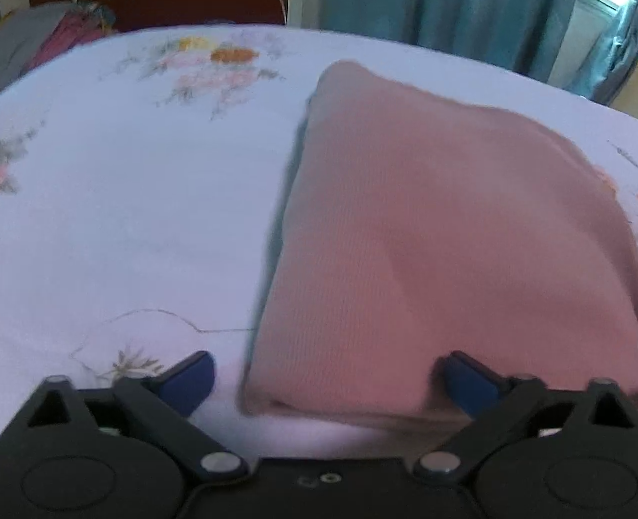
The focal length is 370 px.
Camera distance of the pink knitted garment @ (x=440, y=239), in millimetres?
160 mm
does the floral bedsheet @ (x=90, y=228) exceed 86 mm in distance from the camera
Write 1 for yes and 0 for no.
1
Distance between point (x=43, y=217) and point (x=619, y=249) please
I need it in millimetres.
365 mm
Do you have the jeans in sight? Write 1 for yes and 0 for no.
0
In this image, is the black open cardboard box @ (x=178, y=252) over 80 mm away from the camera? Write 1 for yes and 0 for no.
not visible
